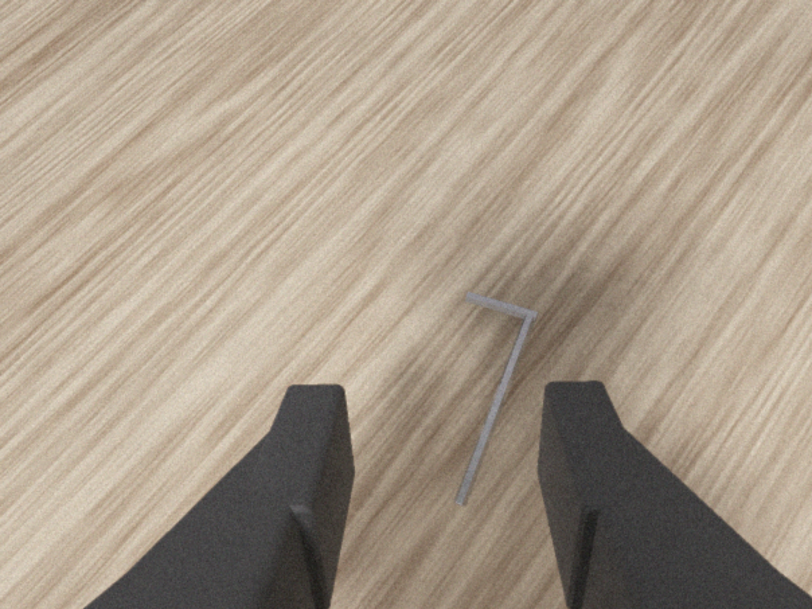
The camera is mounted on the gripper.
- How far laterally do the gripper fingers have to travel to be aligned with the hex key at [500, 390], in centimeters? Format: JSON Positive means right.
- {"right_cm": 1.4}
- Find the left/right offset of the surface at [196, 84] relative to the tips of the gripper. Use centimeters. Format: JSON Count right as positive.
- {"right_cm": -9.2}
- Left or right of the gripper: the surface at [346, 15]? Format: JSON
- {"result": "left"}
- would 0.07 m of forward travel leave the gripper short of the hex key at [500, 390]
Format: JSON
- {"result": false}
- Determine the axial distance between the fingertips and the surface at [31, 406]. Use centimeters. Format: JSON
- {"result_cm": 5.6}
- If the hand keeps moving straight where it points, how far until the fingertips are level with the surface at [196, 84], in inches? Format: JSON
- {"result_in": 6.1}
